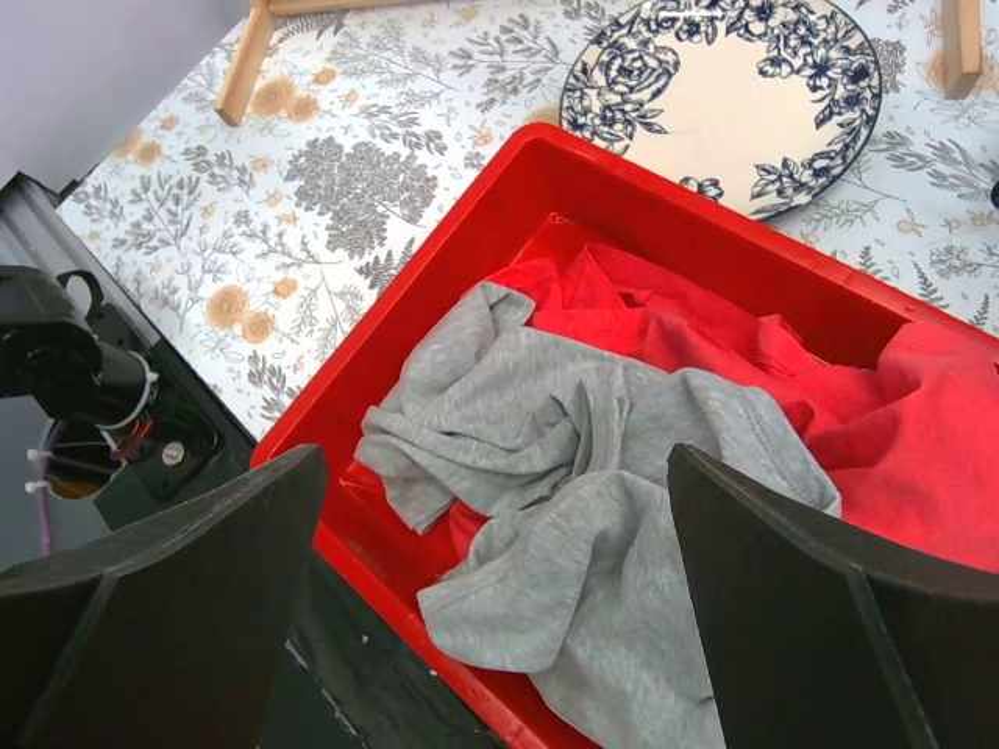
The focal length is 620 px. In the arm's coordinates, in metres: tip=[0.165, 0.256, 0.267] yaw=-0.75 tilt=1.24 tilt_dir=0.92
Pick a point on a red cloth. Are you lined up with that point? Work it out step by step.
Red cloth: at (903, 433)
Spot straight below the gripper: (574, 526)
Offset right in the picture ≈ 0.124 m
Offset up in the picture ≈ 0.025 m
Picture right, in the arm's axes = (cos(yaw), sin(yaw)) = (cos(-0.75), sin(-0.75)) = (0.732, -0.682)
Picture up, in the arm's axes = (-sin(yaw), cos(yaw)) = (0.682, 0.732)
Move = offset right × picture right + offset up × picture up = 0.124 × (0.732, -0.682) + 0.025 × (0.682, 0.732) = (0.108, -0.066) m
Goal = tip + move = (0.165, 0.256) + (0.108, -0.066) = (0.273, 0.190) m
Distance to move = √(0.108² + (-0.066)²) = 0.127 m
Lined up (within 0.02 m)? 0.127 ≥ 0.02, so no
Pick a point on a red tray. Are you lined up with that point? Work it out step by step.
Red tray: at (553, 194)
Spot straight below the gripper: (574, 526)
Offset right in the picture ≈ -0.020 m
Offset up in the picture ≈ 0.242 m
Picture right, in the arm's axes = (cos(yaw), sin(yaw)) = (cos(-0.75), sin(-0.75)) = (0.732, -0.682)
Picture up, in the arm's axes = (-sin(yaw), cos(yaw)) = (0.682, 0.732)
Move = offset right × picture right + offset up × picture up = -0.020 × (0.732, -0.682) + 0.242 × (0.682, 0.732) = (0.150, 0.191) m
Goal = tip + move = (0.165, 0.256) + (0.150, 0.191) = (0.315, 0.447) m
Distance to move = √(0.150² + 0.191²) = 0.243 m
Lined up (within 0.02 m)? 0.243 ≥ 0.02, so no
